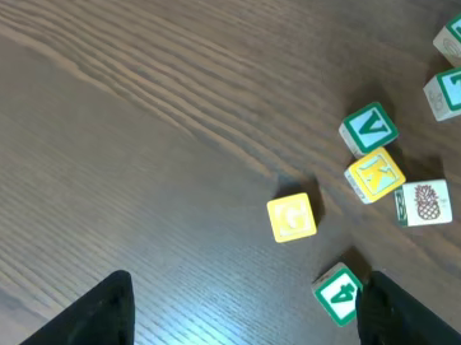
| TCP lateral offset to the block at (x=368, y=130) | 92 millimetres to the right. |
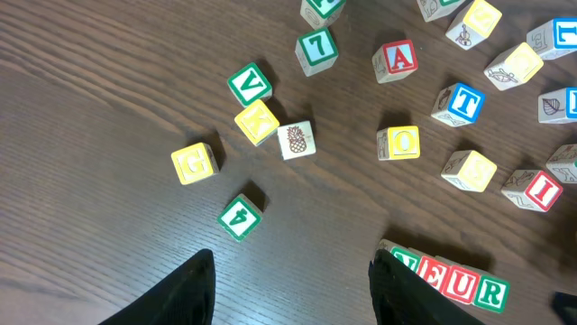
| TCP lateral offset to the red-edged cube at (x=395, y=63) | 98 millimetres to the right. |
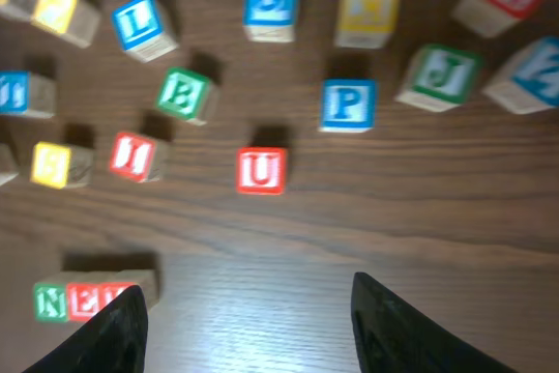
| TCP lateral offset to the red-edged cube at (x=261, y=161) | 14 millimetres to the right. |
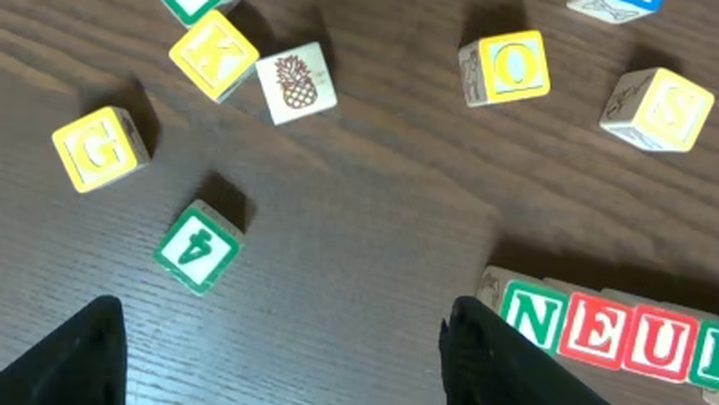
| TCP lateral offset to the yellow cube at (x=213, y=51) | 29 millimetres to the left. |
